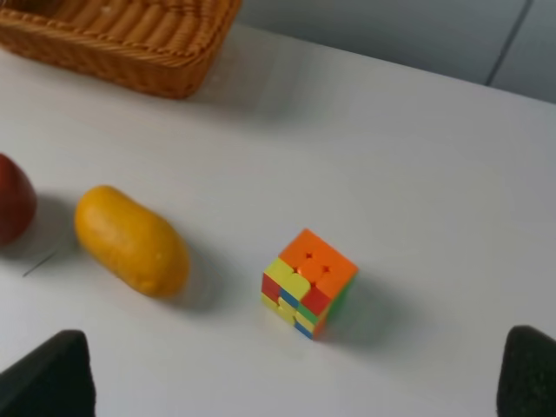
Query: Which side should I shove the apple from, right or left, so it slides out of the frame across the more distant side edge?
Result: left
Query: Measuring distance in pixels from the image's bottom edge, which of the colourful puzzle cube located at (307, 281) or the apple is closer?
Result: the colourful puzzle cube
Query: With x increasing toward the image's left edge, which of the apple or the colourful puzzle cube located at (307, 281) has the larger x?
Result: the apple
